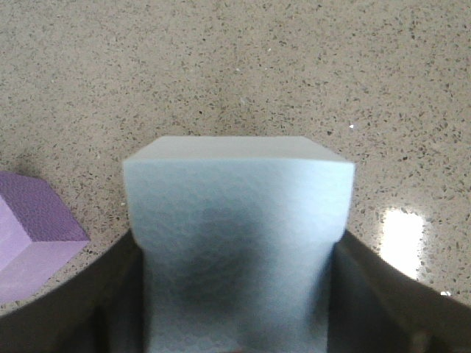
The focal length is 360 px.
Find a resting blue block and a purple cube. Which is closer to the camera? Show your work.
Resting blue block: pixel (239, 217), depth ≈ 9.2 cm
Purple cube: pixel (41, 235), depth ≈ 21.3 cm
Compare the depths: 9.2 < 21.3
Closer: resting blue block
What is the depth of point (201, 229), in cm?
9.3
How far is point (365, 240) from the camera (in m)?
0.230
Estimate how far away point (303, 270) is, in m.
0.097
